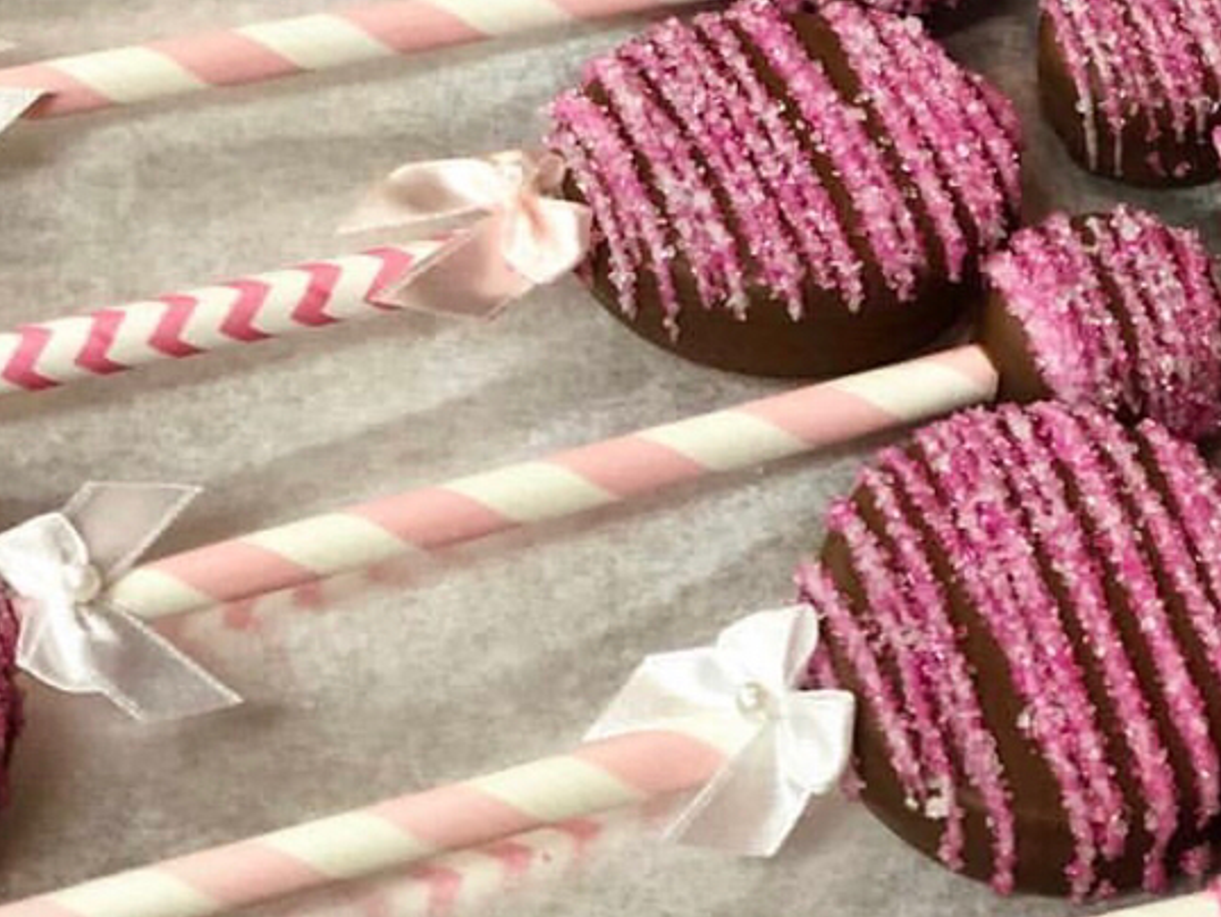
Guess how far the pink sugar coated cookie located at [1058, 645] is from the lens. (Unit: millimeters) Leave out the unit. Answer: 501
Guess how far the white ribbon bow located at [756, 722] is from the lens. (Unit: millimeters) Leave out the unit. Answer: 500
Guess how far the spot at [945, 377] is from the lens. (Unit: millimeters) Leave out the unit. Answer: 524
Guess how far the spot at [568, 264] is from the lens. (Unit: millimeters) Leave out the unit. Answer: 527
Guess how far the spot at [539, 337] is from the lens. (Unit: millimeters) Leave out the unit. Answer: 543
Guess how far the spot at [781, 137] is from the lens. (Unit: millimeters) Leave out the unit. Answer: 532
